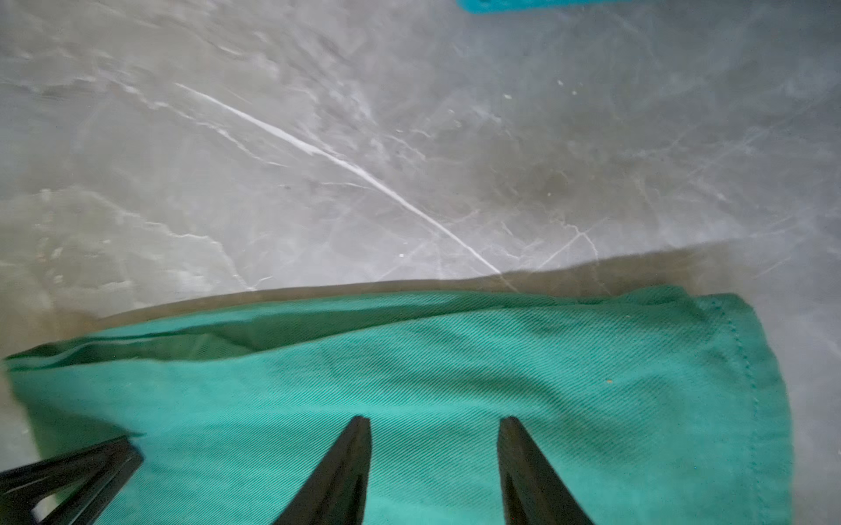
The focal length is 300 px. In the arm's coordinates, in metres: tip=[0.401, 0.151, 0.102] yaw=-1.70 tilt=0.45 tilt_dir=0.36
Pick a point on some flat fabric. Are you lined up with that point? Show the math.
Flat fabric: at (454, 364)
Going straight down, the gripper lands at: (457, 345)
Offset right in the image ≈ -0.001 m
Offset up in the image ≈ -0.010 m
Image right, in the arm's axes = (cos(yaw), sin(yaw)) = (cos(-1.70), sin(-1.70)) = (-0.129, -0.992)
Image up, in the arm's axes = (-sin(yaw), cos(yaw)) = (0.992, -0.129)
Move = offset right · image right + offset up · image up = -0.001 · (-0.129, -0.992) + (-0.010) · (0.992, -0.129) = (-0.010, 0.002) m
New position = tip + move = (0.401, 0.151) + (-0.010, 0.002) = (0.391, 0.153) m
Distance to move = √((-0.010)² + 0.002²) = 0.010 m
Lined up (within 0.02 m)? 0.010 < 0.02, so yes
